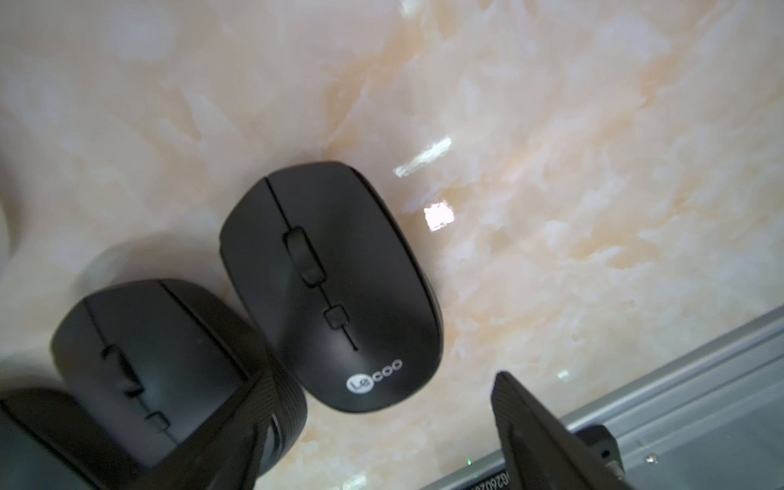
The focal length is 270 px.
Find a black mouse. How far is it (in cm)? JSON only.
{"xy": [328, 276], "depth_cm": 8.2}
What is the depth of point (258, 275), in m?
0.083
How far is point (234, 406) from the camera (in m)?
0.075
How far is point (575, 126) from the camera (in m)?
0.102
